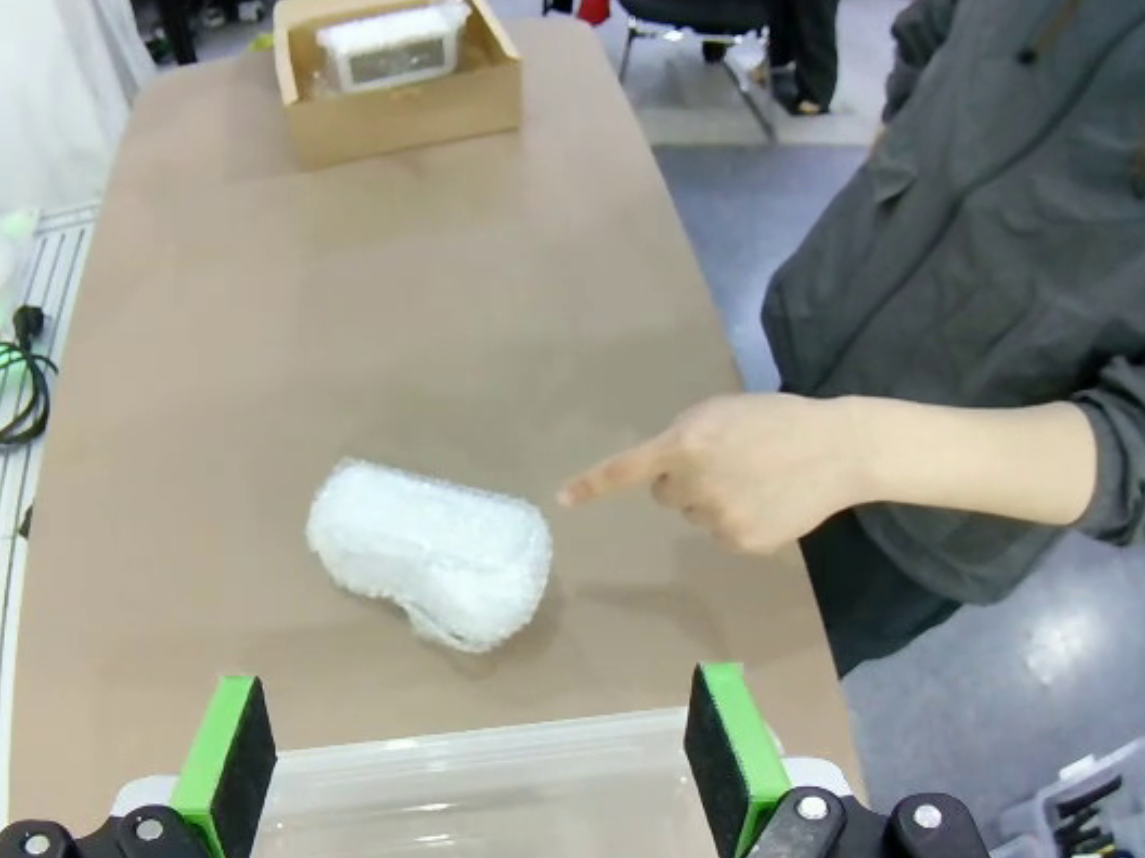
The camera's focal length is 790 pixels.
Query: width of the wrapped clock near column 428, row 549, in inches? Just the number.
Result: 3.6
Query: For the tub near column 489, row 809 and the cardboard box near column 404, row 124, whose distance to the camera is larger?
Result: cardboard box
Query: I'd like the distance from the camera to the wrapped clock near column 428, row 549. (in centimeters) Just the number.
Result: 47.0
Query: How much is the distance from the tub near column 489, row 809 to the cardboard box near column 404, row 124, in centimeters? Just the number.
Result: 64.3
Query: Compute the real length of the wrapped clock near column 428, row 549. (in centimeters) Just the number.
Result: 15.4
